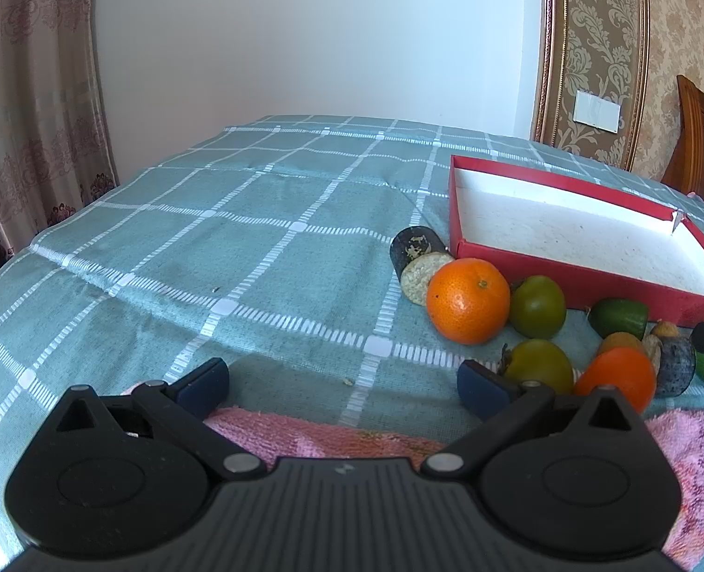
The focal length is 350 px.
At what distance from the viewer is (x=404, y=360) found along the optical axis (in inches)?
6.19

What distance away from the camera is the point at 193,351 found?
15.6 cm

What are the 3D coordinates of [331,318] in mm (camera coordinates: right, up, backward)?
(-11, -17, -178)

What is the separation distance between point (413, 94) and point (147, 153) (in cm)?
74.0

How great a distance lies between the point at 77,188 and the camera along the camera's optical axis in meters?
0.690

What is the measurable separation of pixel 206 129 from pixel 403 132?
0.555m

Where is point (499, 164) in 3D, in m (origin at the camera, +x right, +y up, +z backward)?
(0.148, 0.120, -0.309)

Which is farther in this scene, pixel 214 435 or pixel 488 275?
pixel 488 275

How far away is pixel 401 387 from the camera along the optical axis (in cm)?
14.5

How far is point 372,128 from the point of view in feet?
1.820

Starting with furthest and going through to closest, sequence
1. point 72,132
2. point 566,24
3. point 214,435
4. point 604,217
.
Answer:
point 72,132 > point 566,24 > point 604,217 > point 214,435

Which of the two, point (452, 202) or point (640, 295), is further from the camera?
point (452, 202)

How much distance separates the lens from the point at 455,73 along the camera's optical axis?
71.3 centimetres

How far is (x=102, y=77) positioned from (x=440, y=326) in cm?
107.4

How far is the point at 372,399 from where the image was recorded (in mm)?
140

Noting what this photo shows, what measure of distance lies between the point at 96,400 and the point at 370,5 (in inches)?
34.90

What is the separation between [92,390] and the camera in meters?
0.078

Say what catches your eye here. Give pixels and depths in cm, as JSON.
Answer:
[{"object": "pink towel", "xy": [316, 431], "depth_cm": 11.6}]
